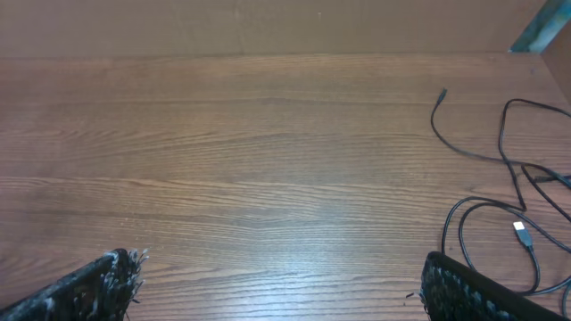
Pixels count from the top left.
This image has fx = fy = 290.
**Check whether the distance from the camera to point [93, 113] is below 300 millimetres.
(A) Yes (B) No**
B

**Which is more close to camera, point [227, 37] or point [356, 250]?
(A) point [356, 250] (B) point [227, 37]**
A

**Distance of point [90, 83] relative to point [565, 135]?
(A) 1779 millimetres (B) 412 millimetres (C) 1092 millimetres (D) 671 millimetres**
C

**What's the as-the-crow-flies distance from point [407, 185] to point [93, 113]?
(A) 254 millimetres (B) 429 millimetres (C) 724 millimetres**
C

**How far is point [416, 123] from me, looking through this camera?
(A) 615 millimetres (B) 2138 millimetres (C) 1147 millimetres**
A

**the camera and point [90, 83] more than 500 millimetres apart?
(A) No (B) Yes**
B

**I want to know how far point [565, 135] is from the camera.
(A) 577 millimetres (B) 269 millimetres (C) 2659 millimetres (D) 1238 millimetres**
A

